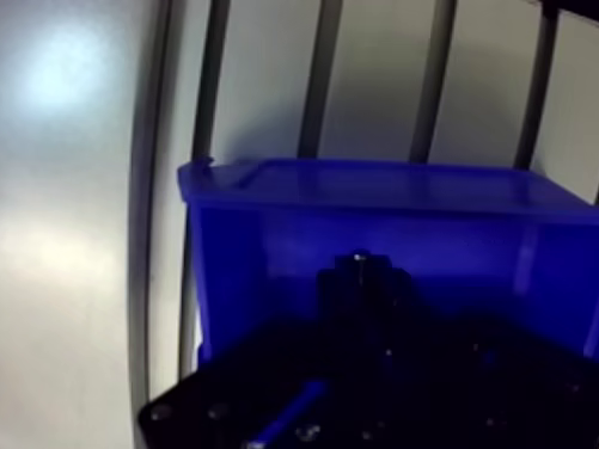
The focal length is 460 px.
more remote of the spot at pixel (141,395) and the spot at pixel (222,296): spot at pixel (141,395)
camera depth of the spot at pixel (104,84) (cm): 19.5
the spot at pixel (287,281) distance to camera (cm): 22.3
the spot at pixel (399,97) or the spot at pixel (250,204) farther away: spot at pixel (399,97)
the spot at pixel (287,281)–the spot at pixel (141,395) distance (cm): 12.6
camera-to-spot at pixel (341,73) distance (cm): 19.3
